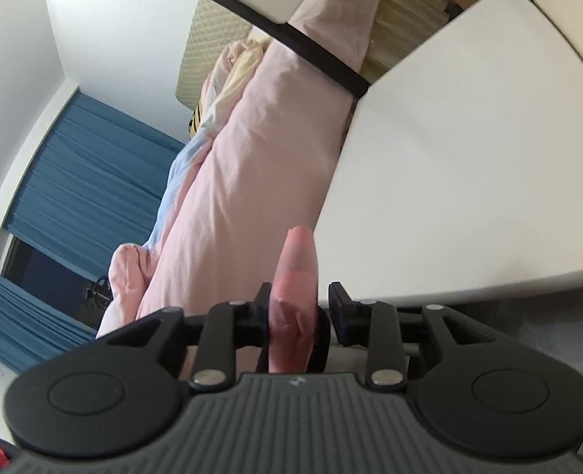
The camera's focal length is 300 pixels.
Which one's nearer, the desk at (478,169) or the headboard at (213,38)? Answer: the desk
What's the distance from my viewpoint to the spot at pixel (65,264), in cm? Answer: about 274.8 cm
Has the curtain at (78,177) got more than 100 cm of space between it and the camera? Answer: yes
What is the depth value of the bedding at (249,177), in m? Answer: about 0.442 m
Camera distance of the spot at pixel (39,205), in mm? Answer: about 2638 mm
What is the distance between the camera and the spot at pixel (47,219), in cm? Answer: about 267.7 cm
